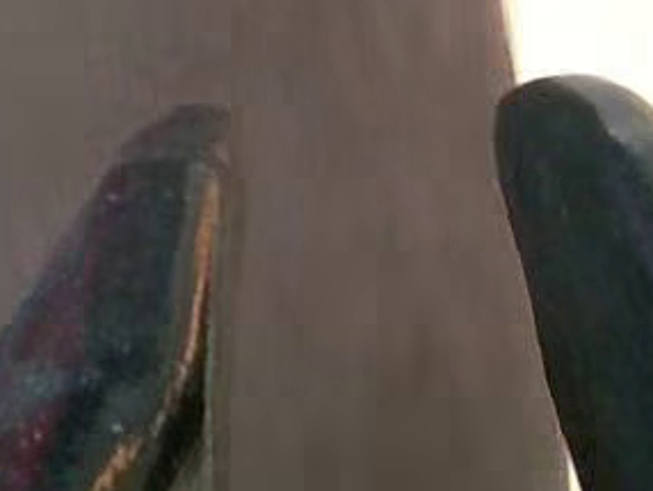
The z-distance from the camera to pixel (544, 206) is 8.2 cm.
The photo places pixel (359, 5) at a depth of 20.7 cm.
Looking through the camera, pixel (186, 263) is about 6.6 cm away.
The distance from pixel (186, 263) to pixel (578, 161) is 3.5 cm.
